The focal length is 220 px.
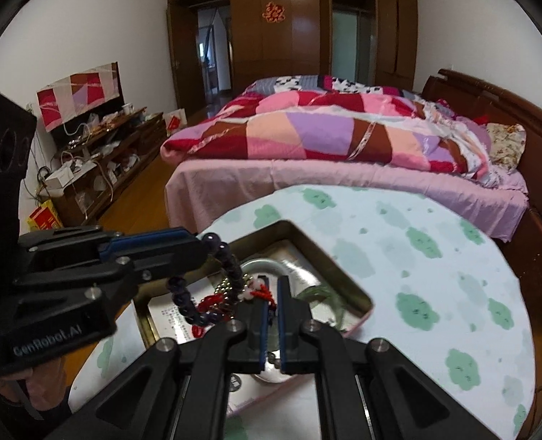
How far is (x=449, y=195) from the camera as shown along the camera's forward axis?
69.9 centimetres

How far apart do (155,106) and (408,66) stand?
353.7cm

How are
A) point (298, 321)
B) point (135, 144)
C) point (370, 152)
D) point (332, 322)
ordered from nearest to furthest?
point (298, 321)
point (332, 322)
point (370, 152)
point (135, 144)

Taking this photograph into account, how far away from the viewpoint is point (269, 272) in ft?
0.845

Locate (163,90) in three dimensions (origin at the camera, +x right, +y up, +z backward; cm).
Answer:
(-145.5, 178.9, -239.6)

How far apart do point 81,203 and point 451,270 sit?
182.8 cm

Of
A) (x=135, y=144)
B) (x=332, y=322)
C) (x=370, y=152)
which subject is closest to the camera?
(x=332, y=322)

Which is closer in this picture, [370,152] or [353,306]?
[353,306]

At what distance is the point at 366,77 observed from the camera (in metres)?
2.506

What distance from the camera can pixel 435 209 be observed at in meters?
0.331

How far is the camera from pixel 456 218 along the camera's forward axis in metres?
0.306

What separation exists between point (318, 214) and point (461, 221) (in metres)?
0.282

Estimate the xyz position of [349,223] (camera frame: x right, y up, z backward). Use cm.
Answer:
(11.9, -0.5, -32.3)

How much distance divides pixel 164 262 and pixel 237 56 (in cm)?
332.5

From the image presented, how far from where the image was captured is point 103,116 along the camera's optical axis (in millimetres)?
1314

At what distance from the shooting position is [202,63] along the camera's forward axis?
10.230 ft

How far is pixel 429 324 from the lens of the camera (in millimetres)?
191

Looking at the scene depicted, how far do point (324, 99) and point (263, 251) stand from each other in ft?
3.075

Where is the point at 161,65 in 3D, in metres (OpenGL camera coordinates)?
(-1.457, 2.095, -2.170)

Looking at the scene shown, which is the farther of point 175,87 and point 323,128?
point 175,87

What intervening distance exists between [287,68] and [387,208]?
118.72 inches

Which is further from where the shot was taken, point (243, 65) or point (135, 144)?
point (243, 65)

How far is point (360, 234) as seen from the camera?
0.307 m
